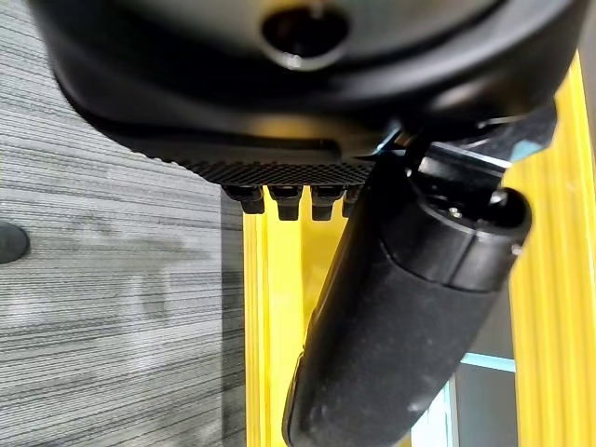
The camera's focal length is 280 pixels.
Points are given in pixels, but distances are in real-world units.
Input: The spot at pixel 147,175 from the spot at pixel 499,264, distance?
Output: roughly 63.3 centimeters
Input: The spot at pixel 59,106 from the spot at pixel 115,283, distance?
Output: roughly 32.1 centimeters
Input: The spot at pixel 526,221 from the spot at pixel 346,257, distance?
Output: roughly 4.3 centimeters
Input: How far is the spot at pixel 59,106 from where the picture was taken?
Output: roughly 48.0 centimeters
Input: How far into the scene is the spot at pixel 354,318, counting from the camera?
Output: roughly 7.7 centimeters
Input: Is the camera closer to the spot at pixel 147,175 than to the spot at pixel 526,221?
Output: no
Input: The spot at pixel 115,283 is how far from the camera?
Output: roughly 51.8 centimeters
